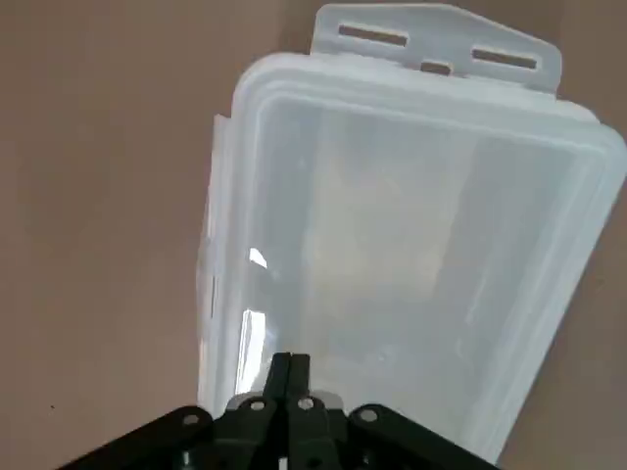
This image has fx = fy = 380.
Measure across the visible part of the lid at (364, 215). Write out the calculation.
Real size ≈ 18.0 cm
Edge pixels: (209, 189), (590, 255)
Apparent size = sqrt((590 - 209)^2 + (255 - 189)^2) = 387 px
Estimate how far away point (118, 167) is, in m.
0.27
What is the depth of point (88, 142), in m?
0.26
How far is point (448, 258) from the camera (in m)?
0.26
